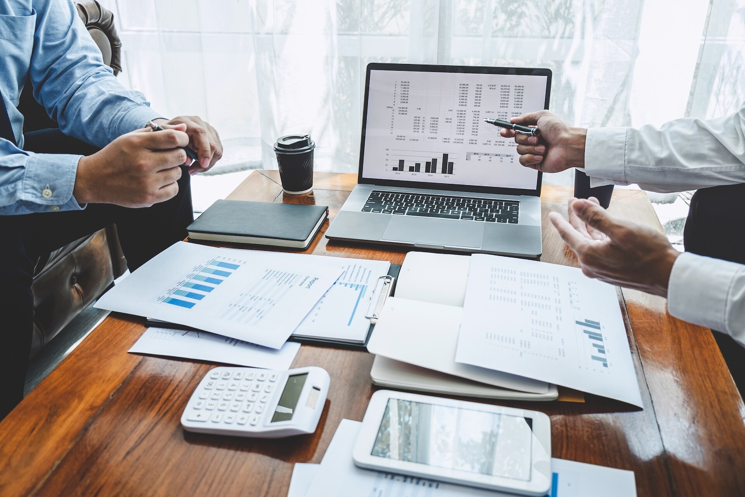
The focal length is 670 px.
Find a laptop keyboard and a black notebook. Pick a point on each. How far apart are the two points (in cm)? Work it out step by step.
Laptop keyboard: at (442, 206), depth ≈ 110.4 cm
Black notebook: at (259, 223), depth ≈ 103.8 cm
Offset in the image plane ≈ 29.5 cm
Depth offset = 110.4 - 103.8 = 6.6 cm
Straight-line distance = √(offset in the image plane² + depth offset²) = √(29.5² + 6.6²) = 30.2 cm
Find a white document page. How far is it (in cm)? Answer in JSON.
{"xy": [225, 291], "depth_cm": 87.0}
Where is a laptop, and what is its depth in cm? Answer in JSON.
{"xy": [446, 162], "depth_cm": 115.8}
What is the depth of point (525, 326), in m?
0.765
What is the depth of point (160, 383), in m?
0.747
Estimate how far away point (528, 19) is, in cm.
154.9
